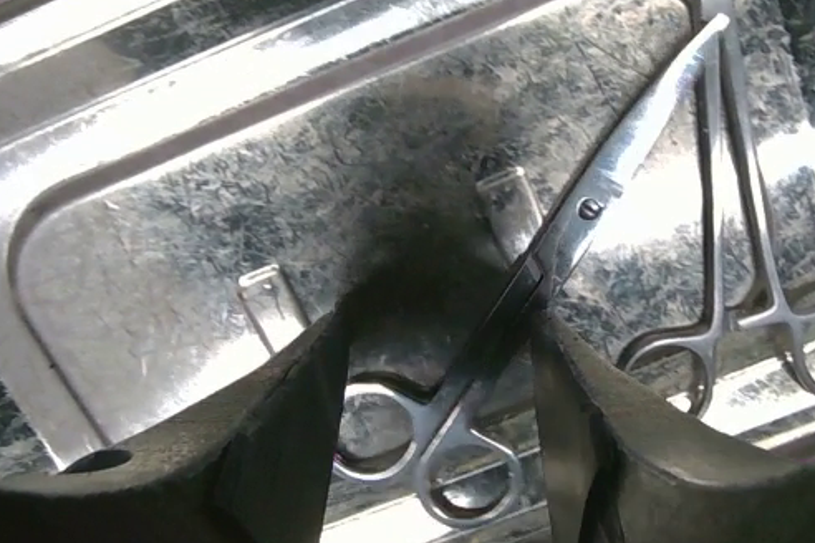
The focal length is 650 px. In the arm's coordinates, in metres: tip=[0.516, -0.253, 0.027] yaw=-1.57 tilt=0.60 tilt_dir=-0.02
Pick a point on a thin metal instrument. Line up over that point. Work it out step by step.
Thin metal instrument: pixel (441, 422)
Where the gripper would land: (440, 315)
Gap right in the picture ≈ 0.000 m
Gap up in the picture ≈ -0.029 m
Picture right, in the arm's axes = (cos(yaw), sin(yaw)) = (cos(-1.57), sin(-1.57)) = (0.001, -1.000)
Picture up, in the arm's axes = (-sin(yaw), cos(yaw)) = (1.000, 0.001)
Move = gap right * picture right + gap up * picture up = 0.000 * (0.001, -1.000) + (-0.029) * (1.000, 0.001) = (-0.029, 0.000) m
Goal = tip + move = (0.516, -0.253) + (-0.029, 0.000) = (0.487, -0.253) m
Length of the move = sqrt((-0.029)^2 + 0.000^2) = 0.029 m
Lined up already (within 0.02 m)? 0.029 >= 0.02, so no
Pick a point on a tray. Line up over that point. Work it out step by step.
Tray: pixel (338, 86)
Where the gripper would land: (440, 315)
Gap right in the picture ≈ -0.021 m
Gap up in the picture ≈ 0.052 m
Picture right, in the arm's axes = (cos(yaw), sin(yaw)) = (cos(-1.57), sin(-1.57)) = (0.001, -1.000)
Picture up, in the arm's axes = (-sin(yaw), cos(yaw)) = (1.000, 0.001)
Move = gap right * picture right + gap up * picture up = -0.021 * (0.001, -1.000) + 0.052 * (1.000, 0.001) = (0.052, 0.021) m
Goal = tip + move = (0.516, -0.253) + (0.052, 0.021) = (0.568, -0.232) m
Length of the move = sqrt(0.052^2 + 0.021^2) = 0.056 m
Lined up already (within 0.02 m)? 0.056 >= 0.02, so no
